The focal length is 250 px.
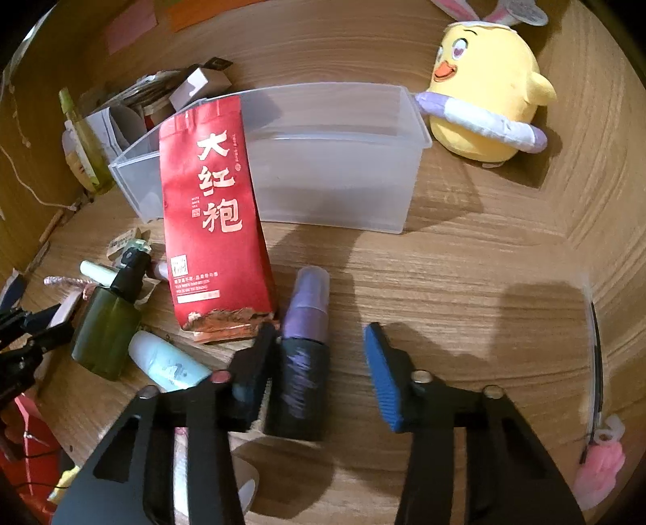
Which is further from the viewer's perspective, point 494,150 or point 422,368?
point 494,150

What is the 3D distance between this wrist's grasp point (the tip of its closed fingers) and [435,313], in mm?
68

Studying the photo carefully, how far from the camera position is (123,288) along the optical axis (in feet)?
0.422

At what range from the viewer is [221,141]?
0.327 feet

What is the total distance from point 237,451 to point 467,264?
18.0 centimetres

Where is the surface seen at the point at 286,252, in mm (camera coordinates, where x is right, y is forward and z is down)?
(-22, 171, -11)

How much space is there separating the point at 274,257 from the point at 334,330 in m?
0.067

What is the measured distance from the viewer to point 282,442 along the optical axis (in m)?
0.098

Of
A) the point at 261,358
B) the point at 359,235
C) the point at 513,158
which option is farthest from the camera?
the point at 513,158

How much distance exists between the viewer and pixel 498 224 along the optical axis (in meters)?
0.171

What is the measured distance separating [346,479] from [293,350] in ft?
0.228

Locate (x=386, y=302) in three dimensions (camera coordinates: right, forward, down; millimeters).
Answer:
(39, 141, 20)

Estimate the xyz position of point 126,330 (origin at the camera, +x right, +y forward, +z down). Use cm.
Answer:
(-11.9, 11.9, 3.9)

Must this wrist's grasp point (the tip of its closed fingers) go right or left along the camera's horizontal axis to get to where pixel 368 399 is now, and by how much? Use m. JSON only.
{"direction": "right", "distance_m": 0.023}

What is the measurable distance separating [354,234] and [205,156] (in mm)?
113

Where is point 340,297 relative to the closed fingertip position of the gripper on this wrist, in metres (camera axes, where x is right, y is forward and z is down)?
(0.012, 0.017, -0.020)

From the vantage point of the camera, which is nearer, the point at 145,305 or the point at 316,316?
the point at 316,316

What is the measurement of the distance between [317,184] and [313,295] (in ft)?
0.235

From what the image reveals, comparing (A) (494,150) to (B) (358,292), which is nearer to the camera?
(B) (358,292)

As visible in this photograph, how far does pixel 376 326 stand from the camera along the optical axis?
0.109 meters

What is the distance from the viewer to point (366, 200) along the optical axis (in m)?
0.153

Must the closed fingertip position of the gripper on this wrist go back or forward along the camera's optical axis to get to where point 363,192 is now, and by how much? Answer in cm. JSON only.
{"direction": "forward", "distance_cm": 1.9}

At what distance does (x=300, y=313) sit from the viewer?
115 millimetres

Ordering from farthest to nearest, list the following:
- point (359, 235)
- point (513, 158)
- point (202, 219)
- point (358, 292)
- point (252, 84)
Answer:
1. point (252, 84)
2. point (513, 158)
3. point (359, 235)
4. point (358, 292)
5. point (202, 219)

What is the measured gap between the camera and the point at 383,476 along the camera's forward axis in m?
0.083

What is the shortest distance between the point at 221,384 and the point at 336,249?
0.119m

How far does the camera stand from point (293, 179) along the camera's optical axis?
0.151m
